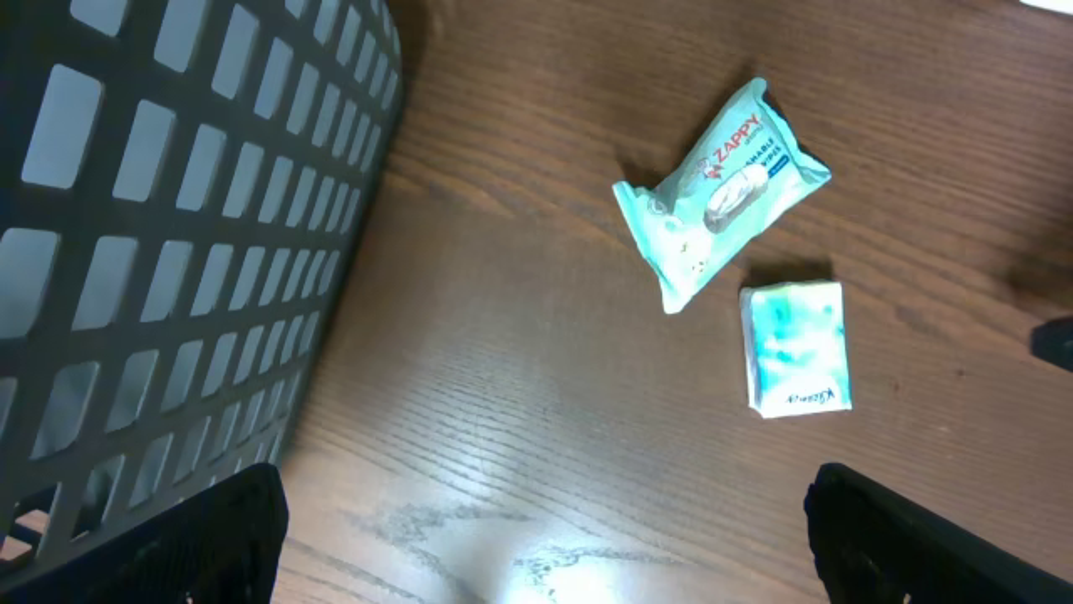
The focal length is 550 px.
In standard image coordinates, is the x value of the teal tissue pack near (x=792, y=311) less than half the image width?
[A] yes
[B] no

B

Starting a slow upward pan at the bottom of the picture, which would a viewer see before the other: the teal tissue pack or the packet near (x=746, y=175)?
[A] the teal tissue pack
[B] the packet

A

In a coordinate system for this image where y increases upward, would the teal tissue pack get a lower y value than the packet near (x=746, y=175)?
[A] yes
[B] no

A

